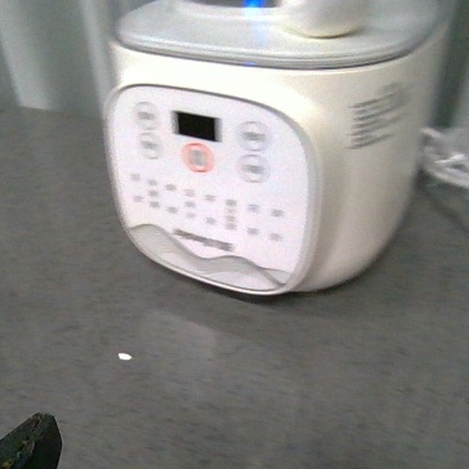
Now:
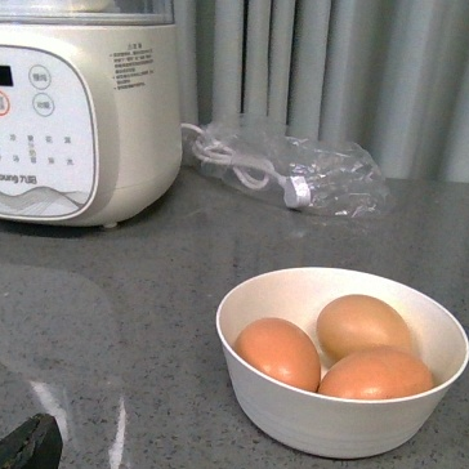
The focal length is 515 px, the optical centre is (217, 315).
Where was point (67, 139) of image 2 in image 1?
[276, 212]
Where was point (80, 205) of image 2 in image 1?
[279, 284]
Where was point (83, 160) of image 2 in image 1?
[291, 237]
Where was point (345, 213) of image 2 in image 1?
out of view
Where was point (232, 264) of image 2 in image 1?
[466, 396]
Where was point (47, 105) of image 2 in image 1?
[256, 169]
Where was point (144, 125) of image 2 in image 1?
[378, 186]
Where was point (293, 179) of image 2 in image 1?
out of view
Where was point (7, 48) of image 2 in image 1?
[217, 97]
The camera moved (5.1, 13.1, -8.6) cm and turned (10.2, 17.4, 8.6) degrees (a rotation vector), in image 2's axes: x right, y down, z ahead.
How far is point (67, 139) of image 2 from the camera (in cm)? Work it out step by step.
Match in image 1: (276, 212)
Lens distortion: small
With the camera's turn undone = (276, 212) rotated by (-10.2, -17.4, -8.6) degrees = (109, 309)
Disparity in y = 309 - 139 = 170 px
Pixels from centre = 309 - 315 = -6 px
Depth = (focal length * move down - pixels from centre * move ahead) / disparity = (515 * 13.1 - (-6) * (-8.6)) / 170 = (6746.5 - 51.6) / 170 = 6694.9 / 170 = 39.4 cm
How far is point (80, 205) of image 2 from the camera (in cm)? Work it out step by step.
Match in image 1: (279, 284)
Lens distortion: small
With the camera's turn undone = (279, 284) rotated by (-10.2, -17.4, -8.6) degrees = (123, 379)
Disparity in y = 379 - 205 = 174 px
Pixels from centre = 379 - 315 = 64 px
Depth = (focal length * move down - pixels from centre * move ahead) / disparity = (515 * 13.1 - 64 * (-8.6)) / 174 = (6746.5 - (-550.4)) / 174 = 7296.9 / 174 = 41.9 cm
